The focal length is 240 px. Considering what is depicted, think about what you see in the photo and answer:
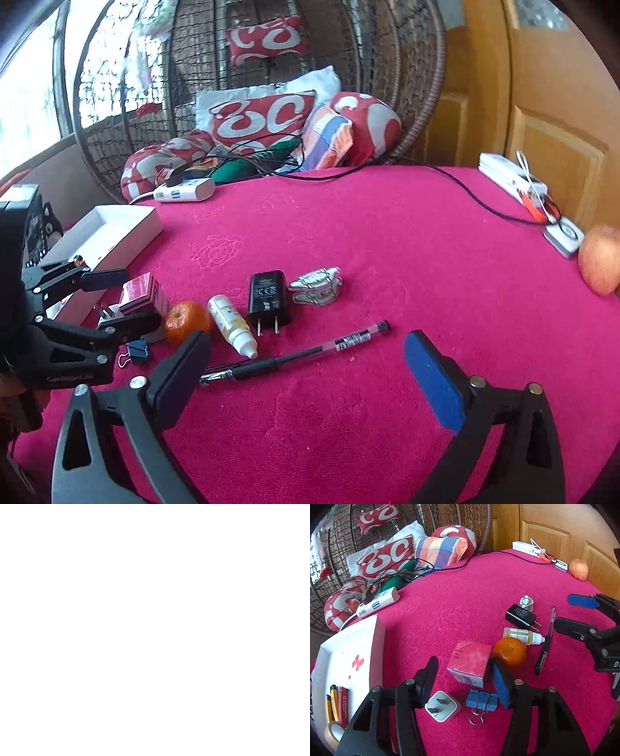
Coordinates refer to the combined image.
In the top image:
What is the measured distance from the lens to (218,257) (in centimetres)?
25.2

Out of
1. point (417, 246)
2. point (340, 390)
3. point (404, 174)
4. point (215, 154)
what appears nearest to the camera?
point (340, 390)

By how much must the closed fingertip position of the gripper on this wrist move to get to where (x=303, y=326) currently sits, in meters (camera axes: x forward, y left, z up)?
(0.047, 0.004, -0.012)

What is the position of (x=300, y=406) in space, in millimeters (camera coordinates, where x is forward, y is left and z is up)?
(130, 5, -90)

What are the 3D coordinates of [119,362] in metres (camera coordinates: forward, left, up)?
(0.155, 0.173, -0.093)

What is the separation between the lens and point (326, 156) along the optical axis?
0.404 metres

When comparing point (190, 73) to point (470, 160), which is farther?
point (190, 73)

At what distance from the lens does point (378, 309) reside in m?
0.178

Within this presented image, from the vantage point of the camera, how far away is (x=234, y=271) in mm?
232

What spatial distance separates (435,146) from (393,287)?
2.036 feet

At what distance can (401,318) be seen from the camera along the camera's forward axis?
0.168 meters

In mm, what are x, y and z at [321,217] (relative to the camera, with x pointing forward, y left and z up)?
(287, -18, 54)

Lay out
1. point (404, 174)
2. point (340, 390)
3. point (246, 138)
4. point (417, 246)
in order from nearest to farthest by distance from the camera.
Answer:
point (340, 390) → point (417, 246) → point (404, 174) → point (246, 138)

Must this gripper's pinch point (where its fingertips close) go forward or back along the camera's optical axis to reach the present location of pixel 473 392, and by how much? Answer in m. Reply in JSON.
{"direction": "back", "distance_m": 0.071}

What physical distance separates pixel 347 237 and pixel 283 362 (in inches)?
5.92

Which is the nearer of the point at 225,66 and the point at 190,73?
the point at 190,73

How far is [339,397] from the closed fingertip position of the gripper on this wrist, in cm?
5.1

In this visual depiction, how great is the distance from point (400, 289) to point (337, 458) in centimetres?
13.9

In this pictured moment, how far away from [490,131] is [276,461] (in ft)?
2.041

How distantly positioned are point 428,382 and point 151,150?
0.696 metres

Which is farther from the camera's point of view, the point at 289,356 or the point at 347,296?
the point at 347,296

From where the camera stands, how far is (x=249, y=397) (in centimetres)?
13.6

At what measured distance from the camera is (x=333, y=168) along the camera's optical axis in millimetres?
398

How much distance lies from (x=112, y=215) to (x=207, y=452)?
45.4 centimetres

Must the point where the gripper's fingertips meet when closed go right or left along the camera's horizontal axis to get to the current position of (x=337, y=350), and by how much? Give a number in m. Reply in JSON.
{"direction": "right", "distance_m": 0.019}

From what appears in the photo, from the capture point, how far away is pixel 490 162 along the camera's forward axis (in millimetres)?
325

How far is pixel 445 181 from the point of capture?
33.2cm
